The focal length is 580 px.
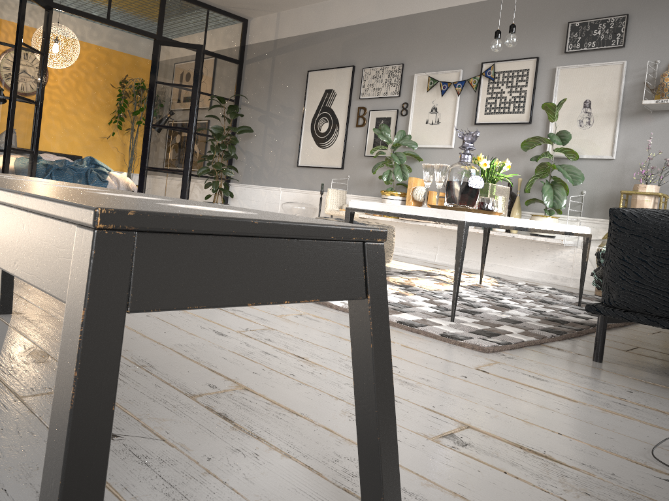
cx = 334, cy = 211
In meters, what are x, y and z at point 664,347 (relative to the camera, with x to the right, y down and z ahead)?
(1.49, 0.62, 2.61)

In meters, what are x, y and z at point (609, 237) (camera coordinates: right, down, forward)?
(1.01, 0.10, 2.13)

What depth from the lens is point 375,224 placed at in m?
4.85

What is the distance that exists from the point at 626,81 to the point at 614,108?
0.23 meters

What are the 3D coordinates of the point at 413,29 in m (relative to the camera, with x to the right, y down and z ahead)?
(0.86, -1.98, 6.27)

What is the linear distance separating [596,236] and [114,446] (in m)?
4.53

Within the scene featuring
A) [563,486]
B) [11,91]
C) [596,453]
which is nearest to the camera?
[563,486]

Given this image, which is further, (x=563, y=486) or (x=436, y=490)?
(x=563, y=486)

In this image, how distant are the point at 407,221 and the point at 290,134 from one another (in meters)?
2.50

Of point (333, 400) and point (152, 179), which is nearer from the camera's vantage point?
point (333, 400)

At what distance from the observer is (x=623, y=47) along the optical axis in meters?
4.71

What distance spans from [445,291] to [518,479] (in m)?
2.44

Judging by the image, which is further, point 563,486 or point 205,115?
point 205,115

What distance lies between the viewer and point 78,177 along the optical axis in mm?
7498

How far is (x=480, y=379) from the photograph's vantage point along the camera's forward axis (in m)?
1.75

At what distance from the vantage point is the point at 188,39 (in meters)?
7.79

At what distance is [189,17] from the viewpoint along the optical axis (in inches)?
306

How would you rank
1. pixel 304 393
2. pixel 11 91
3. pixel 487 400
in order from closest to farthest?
pixel 304 393 < pixel 487 400 < pixel 11 91

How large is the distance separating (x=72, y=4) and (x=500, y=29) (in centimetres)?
483

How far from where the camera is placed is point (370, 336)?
73 centimetres

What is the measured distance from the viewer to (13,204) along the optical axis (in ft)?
2.08

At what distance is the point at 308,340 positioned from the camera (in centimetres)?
199

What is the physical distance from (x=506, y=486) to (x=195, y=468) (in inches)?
22.1
